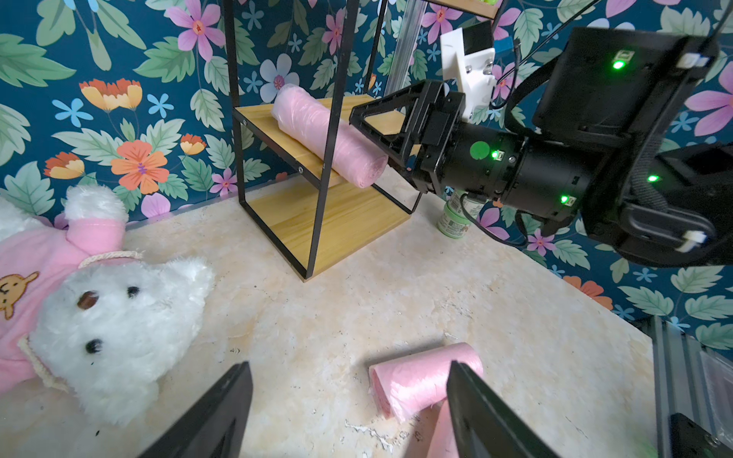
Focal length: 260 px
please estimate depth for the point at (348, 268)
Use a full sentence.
The z-distance from the camera to the point at (348, 268) is 443mm.
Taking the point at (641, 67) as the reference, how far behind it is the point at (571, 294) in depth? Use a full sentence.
Along the optical axis, the point at (571, 294) lies beyond the point at (641, 67) by 378mm.
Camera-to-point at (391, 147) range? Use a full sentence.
The camera's distance to the point at (391, 147) comes out to 214mm.
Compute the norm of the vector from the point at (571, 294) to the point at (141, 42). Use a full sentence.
The Euclidean distance from the point at (571, 294) to the point at (141, 42) measures 823mm.
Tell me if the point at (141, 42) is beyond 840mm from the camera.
No.
